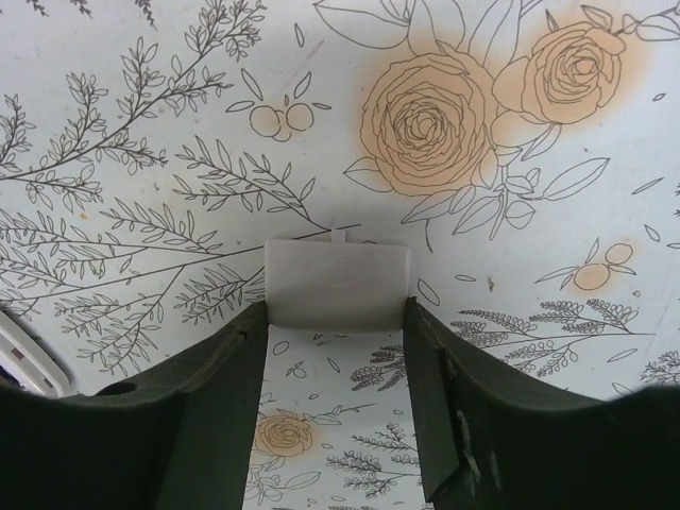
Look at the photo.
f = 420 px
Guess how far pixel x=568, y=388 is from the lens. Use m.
0.164
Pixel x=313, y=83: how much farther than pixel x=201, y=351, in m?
0.021
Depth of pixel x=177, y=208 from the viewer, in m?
0.139
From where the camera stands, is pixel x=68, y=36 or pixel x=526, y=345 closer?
pixel x=68, y=36
